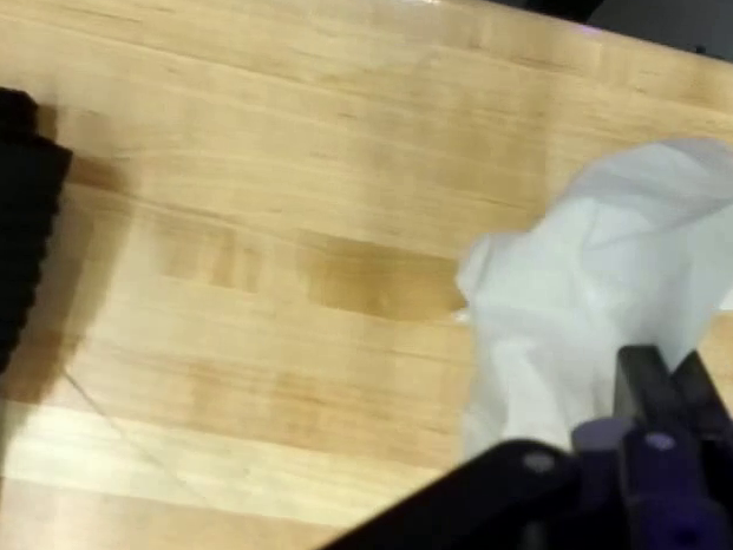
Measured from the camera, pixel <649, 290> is 6.3 inches away.
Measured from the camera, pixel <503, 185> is 12.5 inches away.
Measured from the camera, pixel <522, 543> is 4.4 inches away.
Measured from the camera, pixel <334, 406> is 12.5 inches away.
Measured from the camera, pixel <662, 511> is 3.8 inches away.
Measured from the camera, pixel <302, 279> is 12.5 inches away.
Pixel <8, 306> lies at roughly 11.0 inches from the camera.
